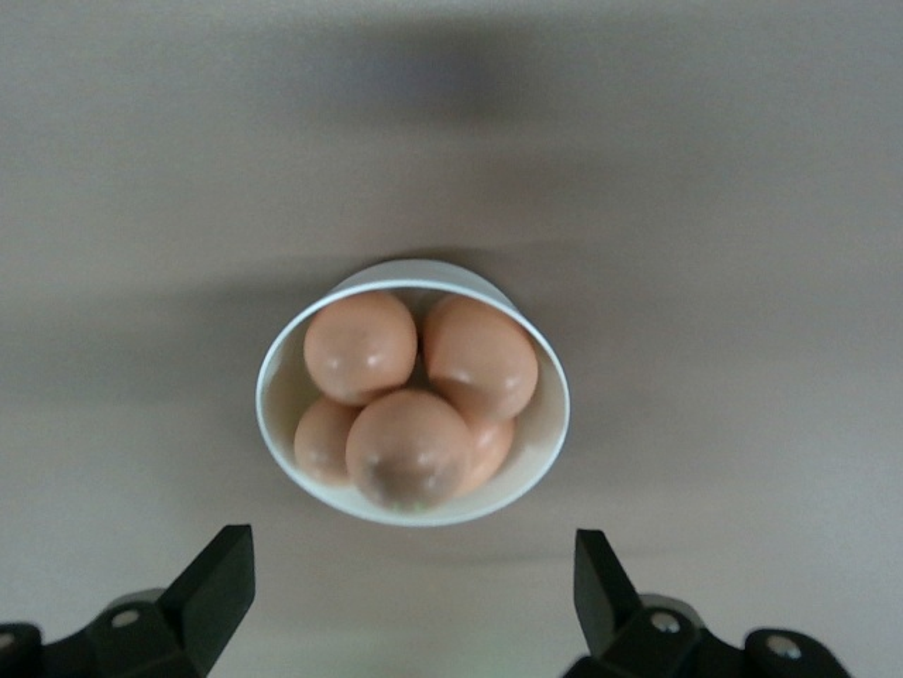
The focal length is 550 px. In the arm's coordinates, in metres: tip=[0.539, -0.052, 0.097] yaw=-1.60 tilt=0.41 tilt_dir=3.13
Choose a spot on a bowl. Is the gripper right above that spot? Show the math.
Bowl: pixel (418, 281)
Where the gripper would land: (421, 471)
Error right in the image ≈ 0.000 m
Error up in the image ≈ 0.057 m
Image right, in the arm's axes = (cos(yaw), sin(yaw)) = (cos(-1.60), sin(-1.60)) = (-0.029, -1.000)
Image up, in the arm's axes = (-sin(yaw), cos(yaw)) = (1.000, -0.029)
Move = error right × image right + error up × image up = 0.000 × (-0.029, -1.000) + 0.057 × (1.000, -0.029) = (0.057, -0.002) m
Goal = tip + move = (0.539, -0.052) + (0.057, -0.002) = (0.596, -0.054) m
Distance to move = √(0.057² + (-0.002)²) = 0.057 m
Lined up (within 0.02 m)? 0.057 ≥ 0.02, so no
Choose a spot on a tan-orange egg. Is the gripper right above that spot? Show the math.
Tan-orange egg: pixel (477, 352)
Where the gripper would land: (421, 471)
Error right in the image ≈ 0.021 m
Error up in the image ≈ 0.031 m
Image right, in the arm's axes = (cos(yaw), sin(yaw)) = (cos(-1.60), sin(-1.60)) = (-0.029, -1.000)
Image up, in the arm's axes = (-sin(yaw), cos(yaw)) = (1.000, -0.029)
Move = error right × image right + error up × image up = 0.021 × (-0.029, -1.000) + 0.031 × (1.000, -0.029) = (0.030, -0.022) m
Goal = tip + move = (0.539, -0.052) + (0.030, -0.022) = (0.569, -0.074) m
Distance to move = √(0.030² + (-0.022)²) = 0.037 m
Lined up (within 0.02 m)? 0.037 ≥ 0.02, so no
